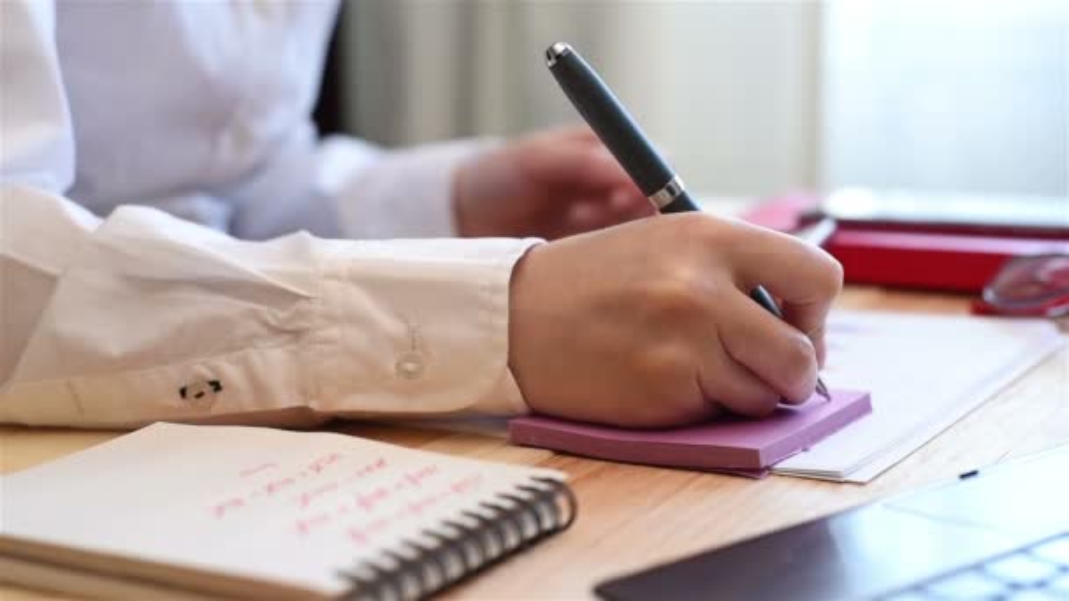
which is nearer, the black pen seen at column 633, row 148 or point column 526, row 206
The black pen seen at column 633, row 148
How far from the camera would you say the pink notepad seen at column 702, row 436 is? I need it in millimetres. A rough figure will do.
About 598 millimetres
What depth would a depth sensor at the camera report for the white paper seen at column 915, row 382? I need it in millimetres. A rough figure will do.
About 677 millimetres
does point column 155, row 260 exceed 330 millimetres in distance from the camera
Yep
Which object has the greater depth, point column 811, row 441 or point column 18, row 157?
Point column 18, row 157
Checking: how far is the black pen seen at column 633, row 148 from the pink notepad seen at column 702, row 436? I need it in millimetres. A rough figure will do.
About 99 millimetres
